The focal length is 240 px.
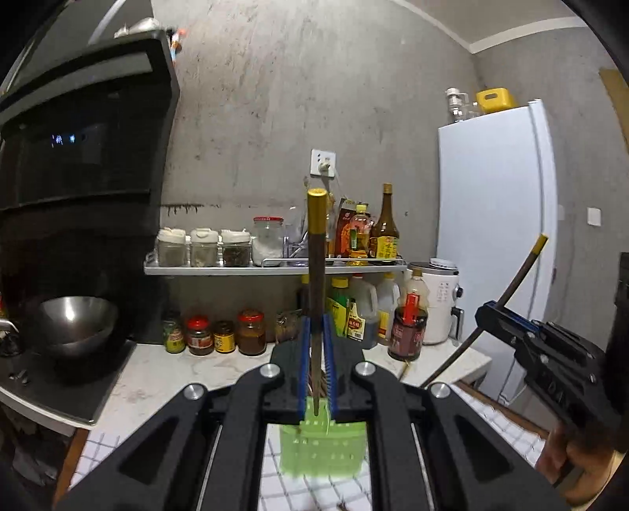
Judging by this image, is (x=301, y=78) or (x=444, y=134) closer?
(x=301, y=78)

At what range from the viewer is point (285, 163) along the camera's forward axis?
725mm

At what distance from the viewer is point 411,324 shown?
2.237 feet

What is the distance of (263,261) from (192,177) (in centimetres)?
34.8

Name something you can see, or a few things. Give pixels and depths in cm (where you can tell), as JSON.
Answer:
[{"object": "white counter", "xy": [165, 374], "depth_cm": 52.7}, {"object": "white fridge", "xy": [495, 220], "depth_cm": 68.5}, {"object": "metal spice shelf", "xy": [275, 269], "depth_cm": 62.9}, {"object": "steel wok", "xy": [75, 326]}, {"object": "checked cloth", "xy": [315, 491]}, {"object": "green perforated holder", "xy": [322, 448], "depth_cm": 28.0}]

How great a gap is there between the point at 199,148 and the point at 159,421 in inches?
30.20

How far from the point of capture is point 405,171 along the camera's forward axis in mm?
881

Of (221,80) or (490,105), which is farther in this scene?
(490,105)

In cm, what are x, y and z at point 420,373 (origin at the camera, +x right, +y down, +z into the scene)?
(32.1, 32.6, 62.5)

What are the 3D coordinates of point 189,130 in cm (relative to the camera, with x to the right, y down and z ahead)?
(-38.8, -42.1, 59.9)

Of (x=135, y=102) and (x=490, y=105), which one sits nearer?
(x=135, y=102)

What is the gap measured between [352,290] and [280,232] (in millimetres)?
316

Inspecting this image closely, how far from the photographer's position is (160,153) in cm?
54.4

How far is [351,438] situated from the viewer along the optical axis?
0.276m

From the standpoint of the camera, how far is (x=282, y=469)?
11.84 inches

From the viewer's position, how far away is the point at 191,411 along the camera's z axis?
5.5 centimetres

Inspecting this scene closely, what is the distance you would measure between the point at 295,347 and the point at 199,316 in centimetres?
69.9

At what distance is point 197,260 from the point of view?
0.593 meters
